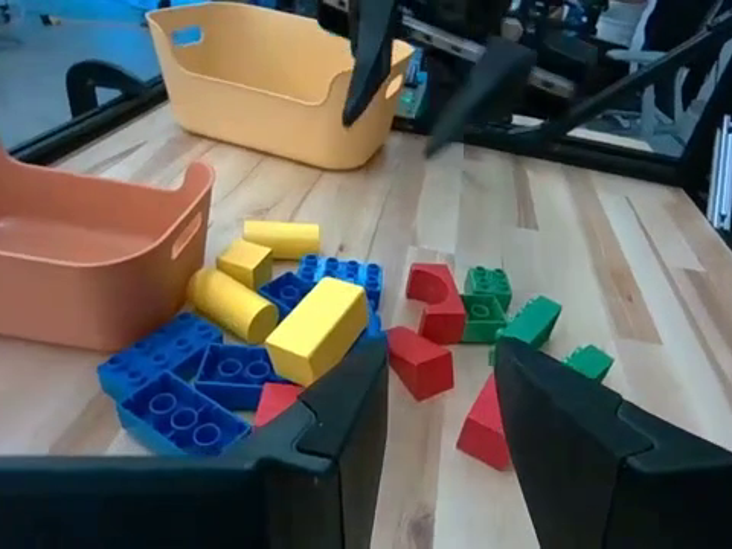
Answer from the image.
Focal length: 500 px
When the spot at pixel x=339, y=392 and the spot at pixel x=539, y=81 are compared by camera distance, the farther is the spot at pixel x=539, y=81.
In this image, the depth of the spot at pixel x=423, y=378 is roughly 31.1 centimeters.
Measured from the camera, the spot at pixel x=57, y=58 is 341.4 centimeters away.
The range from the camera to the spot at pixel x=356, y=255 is 43.9 centimeters.
